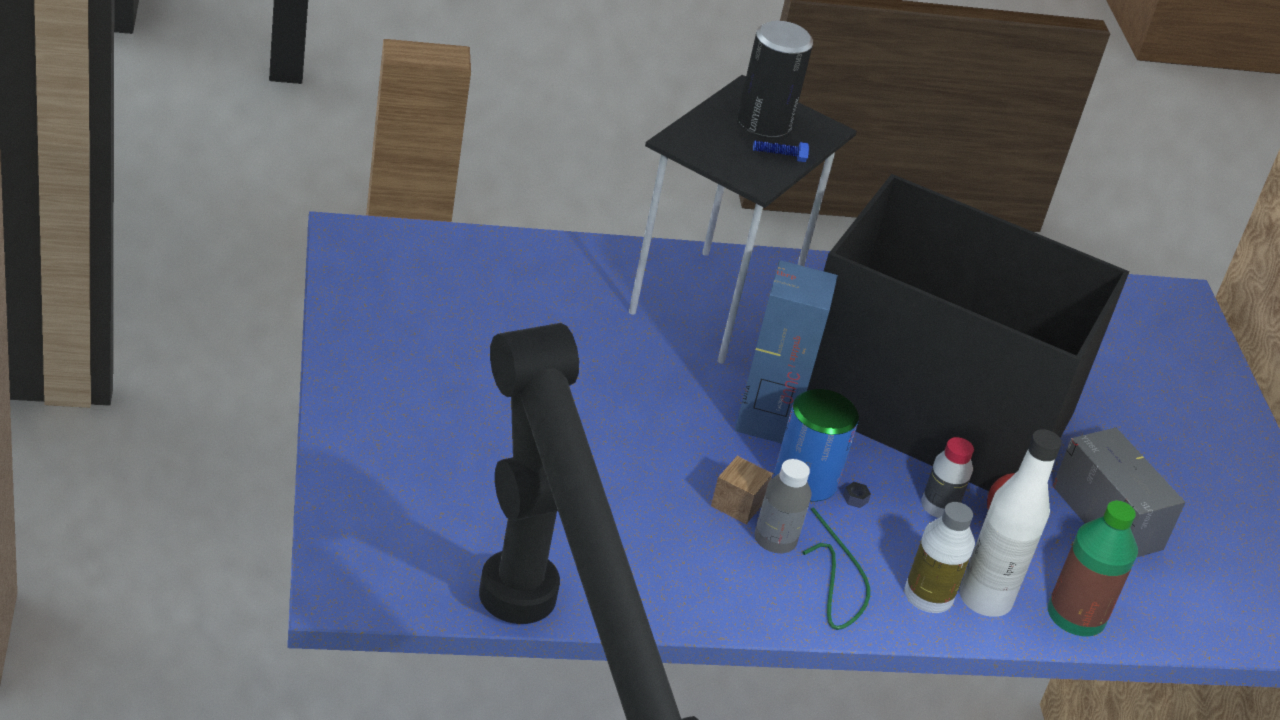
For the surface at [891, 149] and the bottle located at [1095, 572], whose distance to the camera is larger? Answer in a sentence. Out of the surface at [891, 149] and the bottle located at [1095, 572], the one further from the camera is the surface at [891, 149].
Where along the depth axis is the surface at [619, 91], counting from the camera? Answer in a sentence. The surface at [619, 91] is at a depth of 4.57 m.
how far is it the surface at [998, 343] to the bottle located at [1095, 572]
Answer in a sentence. The surface at [998, 343] and the bottle located at [1095, 572] are 0.27 m apart.
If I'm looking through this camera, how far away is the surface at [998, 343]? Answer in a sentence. The surface at [998, 343] sits 2.26 m from the camera.
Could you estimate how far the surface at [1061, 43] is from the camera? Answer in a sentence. The picture puts the surface at [1061, 43] at a depth of 4.10 m.
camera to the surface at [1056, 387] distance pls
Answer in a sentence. The scene depth at the surface at [1056, 387] is 2.26 m.
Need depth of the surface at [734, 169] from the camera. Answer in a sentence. In this image, the depth of the surface at [734, 169] is roughly 2.34 m.
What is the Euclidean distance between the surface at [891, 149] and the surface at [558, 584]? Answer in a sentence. The segment joining the surface at [891, 149] and the surface at [558, 584] has a length of 2.31 m.
